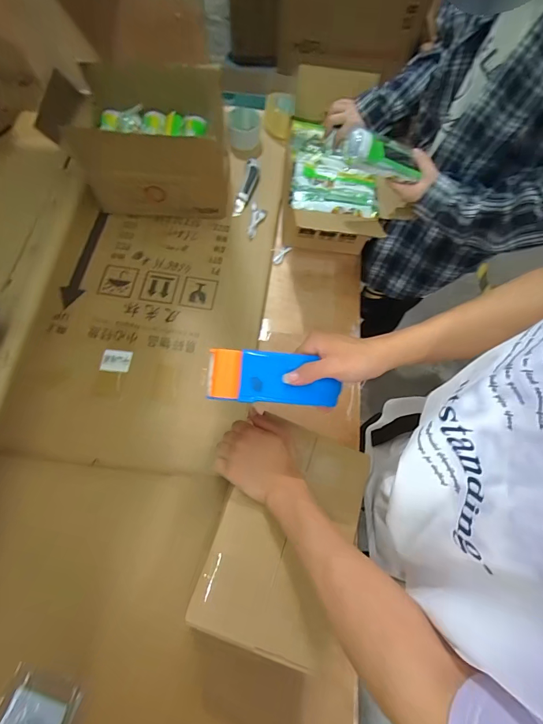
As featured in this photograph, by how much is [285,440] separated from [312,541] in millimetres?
149

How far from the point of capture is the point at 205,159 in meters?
0.644

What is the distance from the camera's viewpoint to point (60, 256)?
0.704 meters

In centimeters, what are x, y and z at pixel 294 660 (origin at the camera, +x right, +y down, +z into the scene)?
(2.6, 33.8, 40.2)

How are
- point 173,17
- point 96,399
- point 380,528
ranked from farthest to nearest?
1. point 173,17
2. point 96,399
3. point 380,528

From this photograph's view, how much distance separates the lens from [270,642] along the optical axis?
1.342 ft

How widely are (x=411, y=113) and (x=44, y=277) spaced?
806 mm

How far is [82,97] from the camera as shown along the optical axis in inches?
27.64

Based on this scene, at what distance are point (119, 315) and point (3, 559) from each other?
0.440 metres

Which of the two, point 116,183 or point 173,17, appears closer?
point 116,183

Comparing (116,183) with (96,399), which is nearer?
(96,399)

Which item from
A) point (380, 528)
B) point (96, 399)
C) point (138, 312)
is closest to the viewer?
point (380, 528)

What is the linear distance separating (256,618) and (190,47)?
114.5 centimetres

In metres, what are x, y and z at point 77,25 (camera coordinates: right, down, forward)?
(-0.436, -0.755, 0.794)

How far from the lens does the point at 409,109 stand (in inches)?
28.13

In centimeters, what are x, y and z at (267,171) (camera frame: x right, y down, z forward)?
(-1.0, -50.2, 93.3)

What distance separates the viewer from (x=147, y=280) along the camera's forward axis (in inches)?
28.35

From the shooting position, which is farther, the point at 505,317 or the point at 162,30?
the point at 162,30

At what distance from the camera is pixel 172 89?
71.2 cm

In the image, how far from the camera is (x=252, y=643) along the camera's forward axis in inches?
15.91

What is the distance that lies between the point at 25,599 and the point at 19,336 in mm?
443

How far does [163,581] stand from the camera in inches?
23.32

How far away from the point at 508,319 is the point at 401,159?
382 mm
